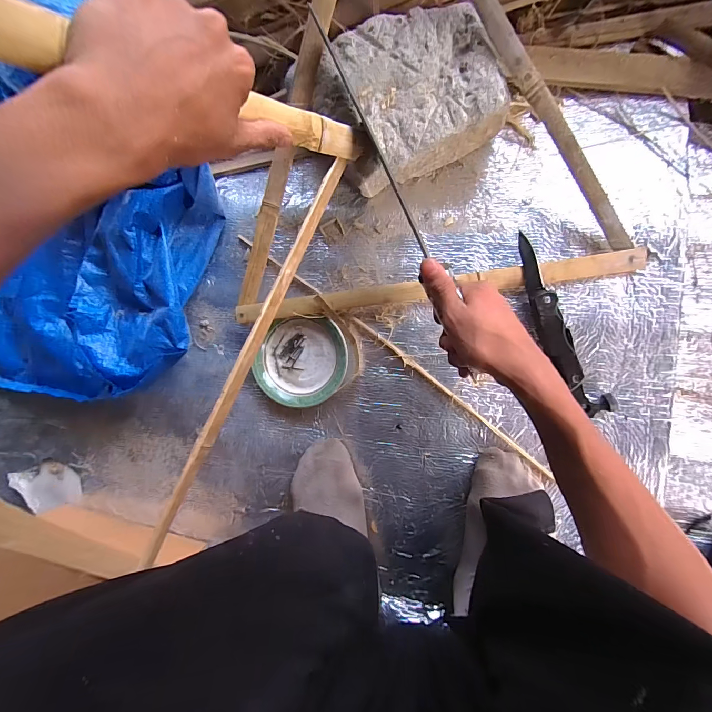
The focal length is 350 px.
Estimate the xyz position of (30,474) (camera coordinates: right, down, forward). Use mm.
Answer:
(-513, 187, 567)

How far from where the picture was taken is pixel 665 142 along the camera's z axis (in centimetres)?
38.3

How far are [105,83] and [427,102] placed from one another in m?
0.302

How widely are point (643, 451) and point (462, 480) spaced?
0.681ft

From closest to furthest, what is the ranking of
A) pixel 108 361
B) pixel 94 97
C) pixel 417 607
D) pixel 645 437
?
pixel 94 97 < pixel 645 437 < pixel 108 361 < pixel 417 607

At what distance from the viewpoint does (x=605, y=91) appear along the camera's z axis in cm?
39.8

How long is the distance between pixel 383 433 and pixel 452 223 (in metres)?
0.282

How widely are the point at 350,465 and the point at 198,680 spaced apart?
11.22 inches

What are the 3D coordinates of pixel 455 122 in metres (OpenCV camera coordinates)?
(0.106, -0.247, 0.353)

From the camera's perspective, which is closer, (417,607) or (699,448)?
(699,448)

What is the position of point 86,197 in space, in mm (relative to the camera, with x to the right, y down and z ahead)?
(-141, -83, 183)

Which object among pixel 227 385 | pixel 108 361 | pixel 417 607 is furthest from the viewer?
pixel 417 607

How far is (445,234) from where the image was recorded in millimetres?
426

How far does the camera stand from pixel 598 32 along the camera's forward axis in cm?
39.5

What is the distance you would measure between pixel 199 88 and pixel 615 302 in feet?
1.487

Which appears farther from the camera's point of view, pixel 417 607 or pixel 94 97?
pixel 417 607

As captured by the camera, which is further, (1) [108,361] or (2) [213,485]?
(2) [213,485]

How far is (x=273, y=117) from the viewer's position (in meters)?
0.282

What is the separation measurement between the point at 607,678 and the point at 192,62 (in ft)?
1.268

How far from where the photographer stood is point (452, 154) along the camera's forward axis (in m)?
0.407

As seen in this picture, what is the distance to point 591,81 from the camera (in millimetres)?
399

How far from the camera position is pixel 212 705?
178mm

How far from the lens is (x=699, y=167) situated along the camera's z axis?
378 millimetres
